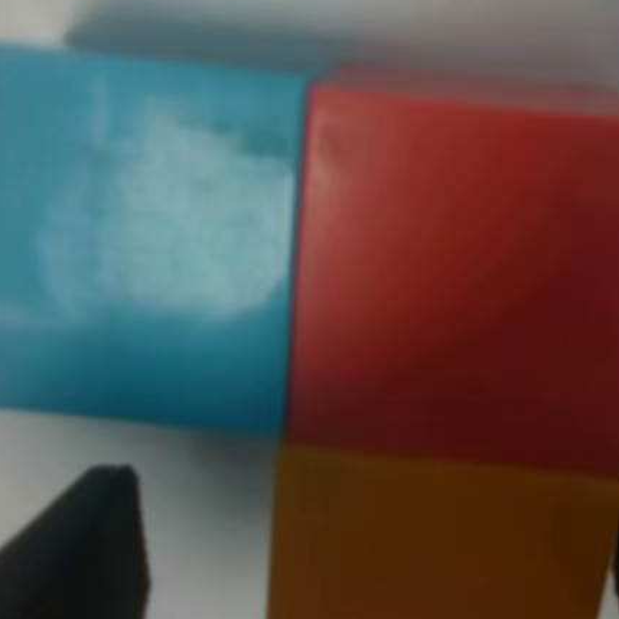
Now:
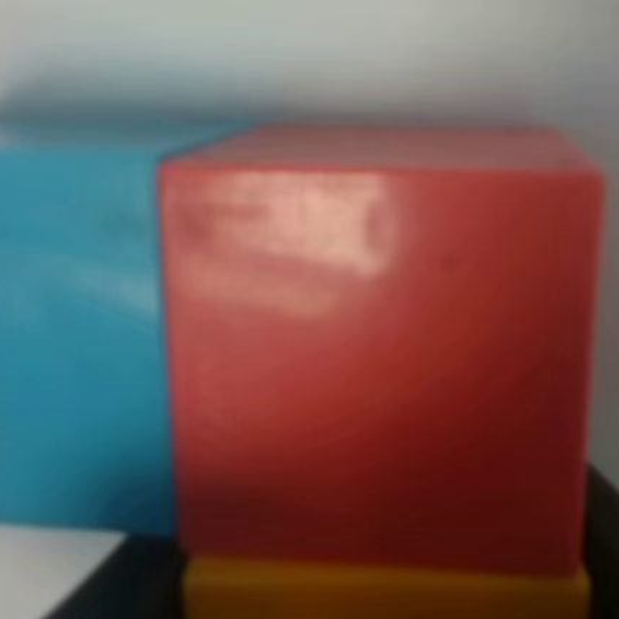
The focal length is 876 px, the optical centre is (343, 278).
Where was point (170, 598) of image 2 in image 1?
moved
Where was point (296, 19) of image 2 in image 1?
out of view
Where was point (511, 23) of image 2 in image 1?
out of view
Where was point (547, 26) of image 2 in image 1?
out of view
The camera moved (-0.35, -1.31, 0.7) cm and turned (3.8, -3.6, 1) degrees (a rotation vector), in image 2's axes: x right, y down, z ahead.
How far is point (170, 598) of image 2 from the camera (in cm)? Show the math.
Match in image 1: it moved, so can't triangulate
Depth ≈ 9.9 cm
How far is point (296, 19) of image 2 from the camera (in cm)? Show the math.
Match in image 1: out of view, so can't triangulate
Depth ≈ 13.3 cm
